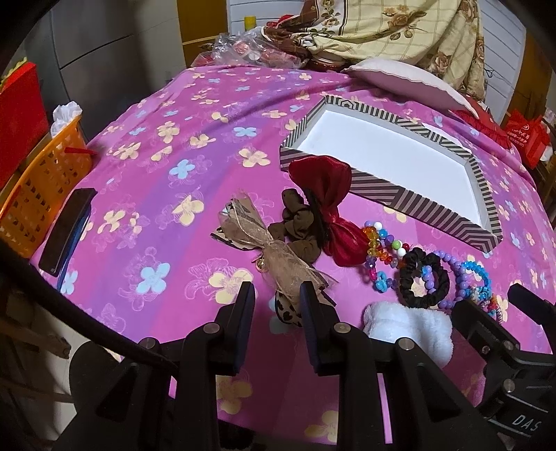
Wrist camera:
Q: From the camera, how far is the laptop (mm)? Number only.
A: not in view
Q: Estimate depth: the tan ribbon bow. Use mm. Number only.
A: 168
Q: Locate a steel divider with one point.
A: steel divider not visible
